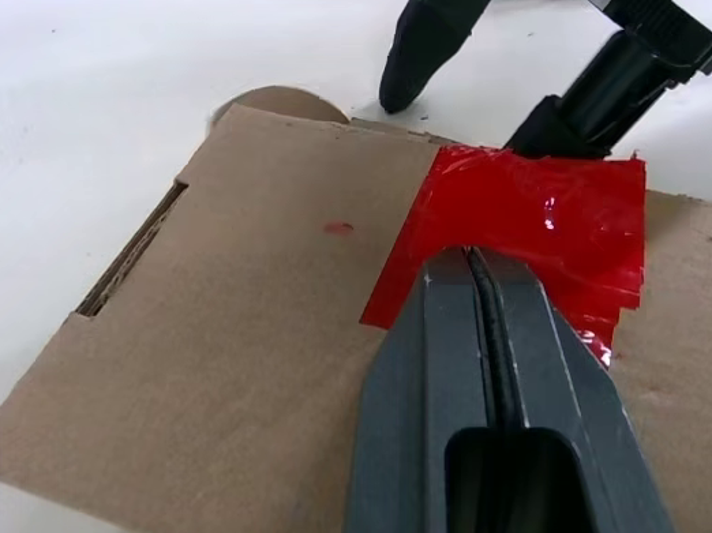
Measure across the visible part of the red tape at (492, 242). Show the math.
Real size: about 5.1 cm
Edge pixels: (399, 234), (642, 255)
Apparent size = sqrt((642 - 399)^2 + (255 - 234)^2) = 244 px
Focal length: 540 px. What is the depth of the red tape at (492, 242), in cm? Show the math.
Distance = focal length * real size / apparent size = 540 * 5.1 / 244 = 11.3 cm
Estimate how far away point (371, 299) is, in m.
0.107
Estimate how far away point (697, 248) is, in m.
0.116
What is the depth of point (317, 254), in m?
0.115
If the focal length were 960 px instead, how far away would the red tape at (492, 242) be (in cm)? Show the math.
Distance = focal length * real size / apparent size = 960 * 5.1 / 244 = 20.1 cm
